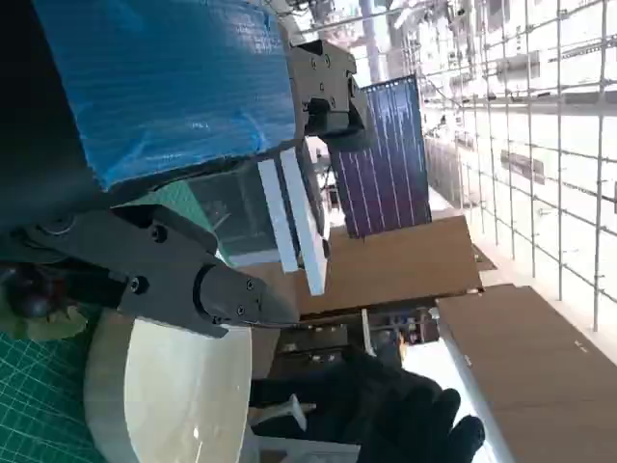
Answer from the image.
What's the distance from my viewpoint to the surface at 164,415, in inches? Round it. 14 inches
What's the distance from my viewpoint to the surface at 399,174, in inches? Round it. 64 inches
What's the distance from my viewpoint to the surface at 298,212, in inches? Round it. 58 inches
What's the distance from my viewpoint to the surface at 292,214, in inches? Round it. 59 inches
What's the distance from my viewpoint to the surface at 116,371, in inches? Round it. 10 inches
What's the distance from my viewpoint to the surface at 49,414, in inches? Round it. 9 inches
